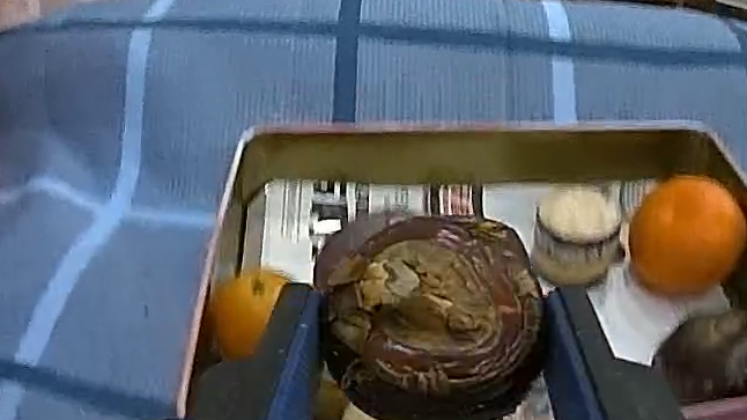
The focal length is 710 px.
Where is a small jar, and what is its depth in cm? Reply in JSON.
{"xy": [577, 220], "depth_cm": 26.4}
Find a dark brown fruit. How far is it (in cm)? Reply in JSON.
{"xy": [435, 339], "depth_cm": 10.6}
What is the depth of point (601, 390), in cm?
8.7
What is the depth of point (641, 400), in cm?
8.6
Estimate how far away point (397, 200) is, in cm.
30.2
